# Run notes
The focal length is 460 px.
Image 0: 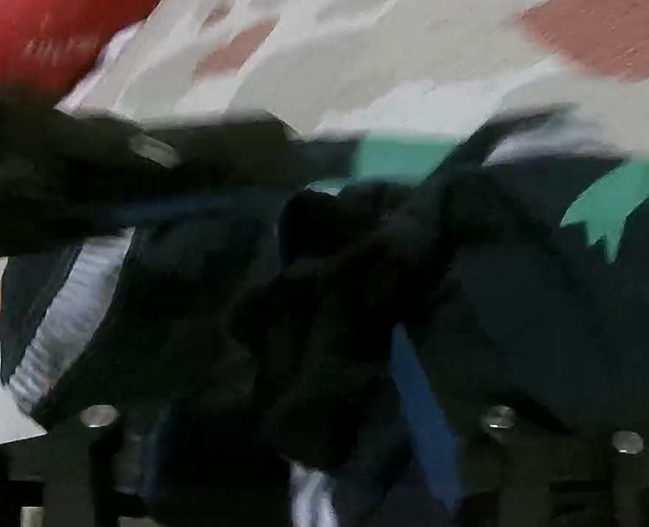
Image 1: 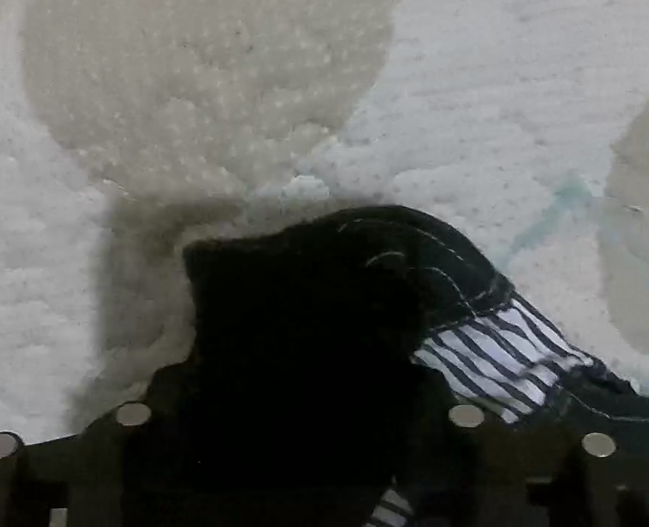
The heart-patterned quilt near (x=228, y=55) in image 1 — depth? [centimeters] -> Estimated at 12.1 cm.
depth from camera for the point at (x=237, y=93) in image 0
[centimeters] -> 29.9 cm or so.
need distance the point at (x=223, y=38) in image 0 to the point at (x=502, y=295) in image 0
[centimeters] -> Best guess: 38.6 cm.
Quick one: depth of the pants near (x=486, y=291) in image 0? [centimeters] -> It's roughly 11.4 cm from the lens.
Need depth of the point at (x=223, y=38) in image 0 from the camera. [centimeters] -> It's about 39.2 cm away.
